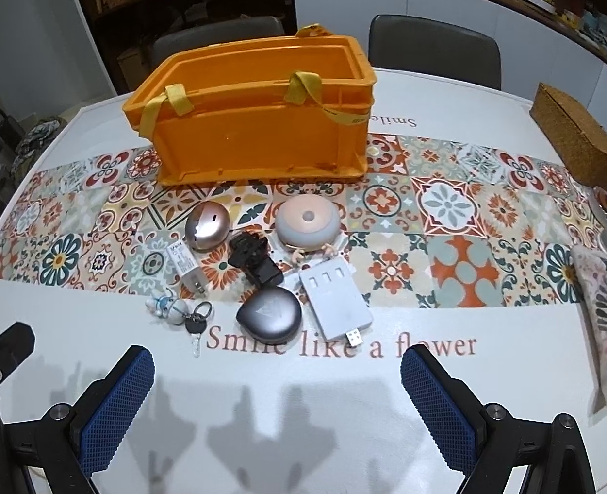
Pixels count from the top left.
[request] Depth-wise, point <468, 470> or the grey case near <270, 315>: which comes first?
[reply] point <468, 470>
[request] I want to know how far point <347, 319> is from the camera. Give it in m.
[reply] 0.267 m
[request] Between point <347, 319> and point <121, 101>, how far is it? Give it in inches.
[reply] 30.8 in
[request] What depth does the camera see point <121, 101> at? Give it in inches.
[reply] 24.6 in
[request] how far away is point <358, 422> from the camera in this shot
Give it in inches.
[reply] 9.0 in
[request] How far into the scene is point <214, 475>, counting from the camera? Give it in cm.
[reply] 20.2 cm
